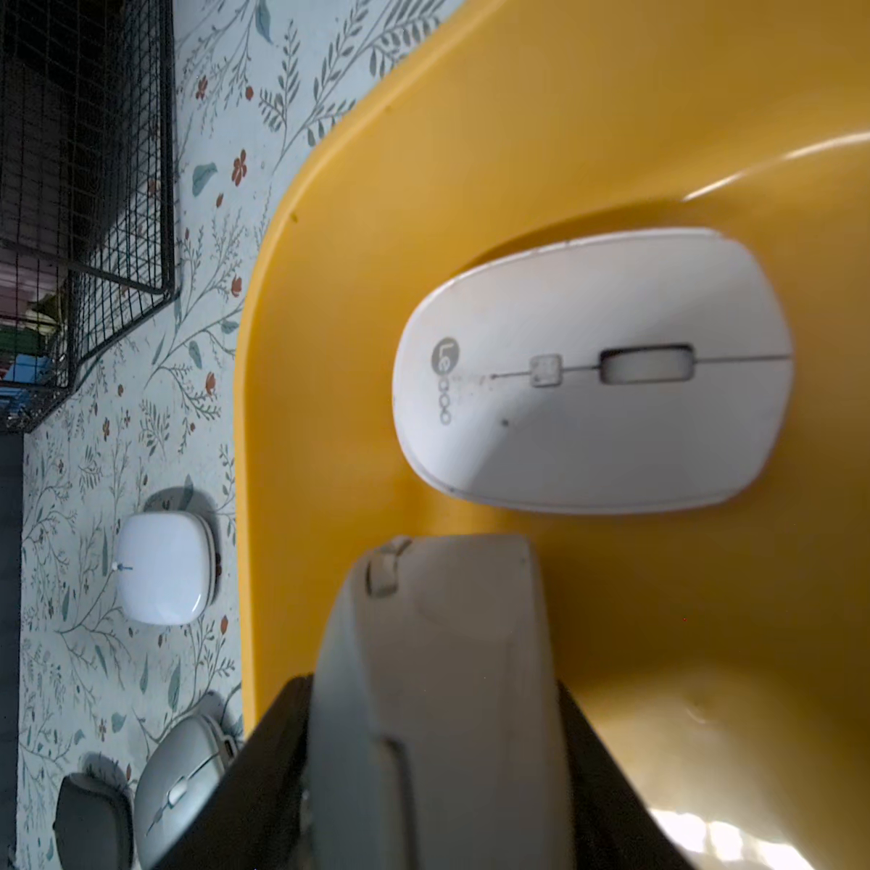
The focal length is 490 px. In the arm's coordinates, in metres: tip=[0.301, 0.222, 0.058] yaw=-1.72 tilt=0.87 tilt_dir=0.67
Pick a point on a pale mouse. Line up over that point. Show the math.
Pale mouse: pixel (445, 663)
Going straight down, the gripper lands at: (546, 641)
Gap right in the image ≈ 0.018 m (as if seen from straight overhead; perspective puts the point's pixel left of the landing spot)
Gap up in the image ≈ 0.016 m (as if seen from straight overhead; perspective puts the point's pixel below the landing spot)
Image right, in the arm's axes = (cos(yaw), sin(yaw)) = (cos(-1.72), sin(-1.72)) = (-0.149, -0.989)
Image up, in the arm's axes = (-sin(yaw), cos(yaw)) = (0.989, -0.149)
Move = gap right · image right + gap up · image up = 0.018 · (-0.149, -0.989) + 0.016 · (0.989, -0.149) = (0.013, -0.020) m
Goal = tip + move = (0.301, 0.222) + (0.013, -0.020) = (0.314, 0.202) m
Length of the move = √(0.013² + (-0.020)²) = 0.024 m
Lined up to begin with (within 0.02 m)? 0.024 ≥ 0.02, so no
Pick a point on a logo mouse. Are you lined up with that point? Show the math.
Logo mouse: pixel (590, 377)
Going straight down, the gripper lands at: (546, 641)
Gap right in the image ≈ 0.024 m
Gap up in the image ≈ 0.061 m
Image right, in the arm's axes = (cos(yaw), sin(yaw)) = (cos(-1.72), sin(-1.72)) = (-0.149, -0.989)
Image up, in the arm's axes = (-sin(yaw), cos(yaw)) = (0.989, -0.149)
Move = gap right · image right + gap up · image up = 0.024 · (-0.149, -0.989) + 0.061 · (0.989, -0.149) = (0.057, -0.033) m
Goal = tip + move = (0.301, 0.222) + (0.057, -0.033) = (0.358, 0.189) m
Length of the move = √(0.057² + (-0.033)²) = 0.066 m
Lined up (within 0.02 m)? 0.066 ≥ 0.02, so no
